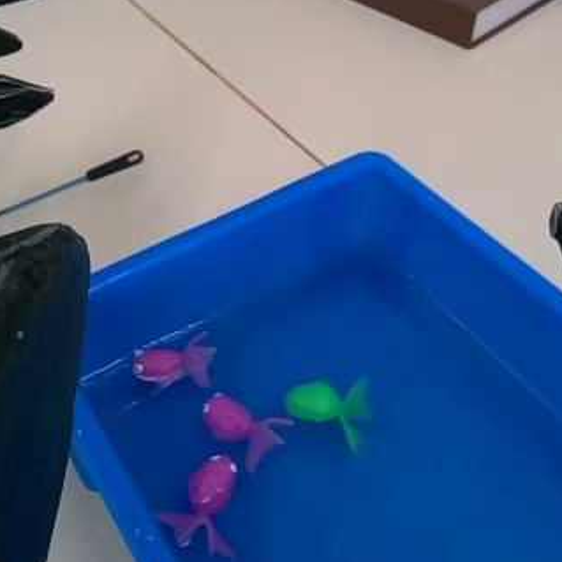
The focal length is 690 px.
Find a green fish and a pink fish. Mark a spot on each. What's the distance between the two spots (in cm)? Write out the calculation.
Green fish: pixel (314, 400), depth: about 29.9 cm
Pink fish: pixel (228, 418), depth: about 28.9 cm
Difference in the image plane: about 3.7 cm
Depth difference = 29.9 - 28.9 = 1.0 cm
Total distance = sqrt(difference in the image plane^2 + depth difference^2) = sqrt(3.7^2 + 1.0^2) = 3.8 cm
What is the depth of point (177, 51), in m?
0.583
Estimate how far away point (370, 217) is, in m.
0.343
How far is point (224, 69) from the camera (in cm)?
56.1
